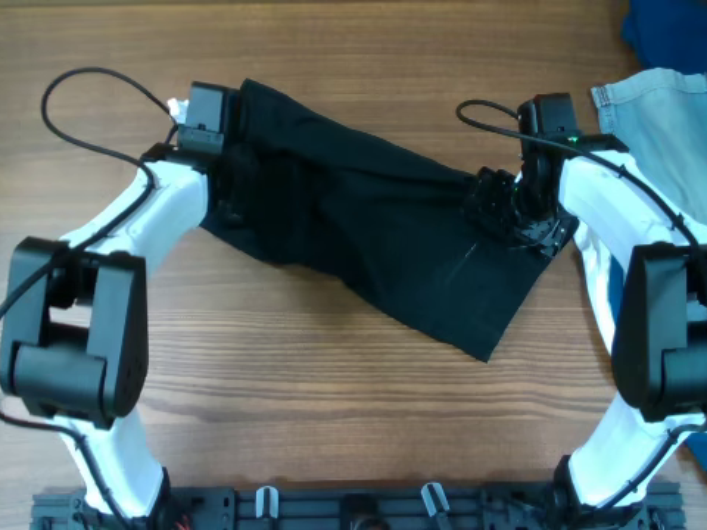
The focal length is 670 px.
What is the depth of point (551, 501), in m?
0.72
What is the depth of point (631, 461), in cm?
59.4
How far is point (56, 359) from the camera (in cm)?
48.5
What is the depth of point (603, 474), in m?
0.63
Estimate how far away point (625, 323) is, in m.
0.52
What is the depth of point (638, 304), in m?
0.49
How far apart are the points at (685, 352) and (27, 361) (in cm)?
47.7
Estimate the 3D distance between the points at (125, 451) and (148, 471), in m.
0.08
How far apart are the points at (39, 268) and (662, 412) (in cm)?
47.3
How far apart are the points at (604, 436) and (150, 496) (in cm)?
43.9
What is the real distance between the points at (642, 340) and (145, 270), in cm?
36.6
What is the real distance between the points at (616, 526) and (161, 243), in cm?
57.3
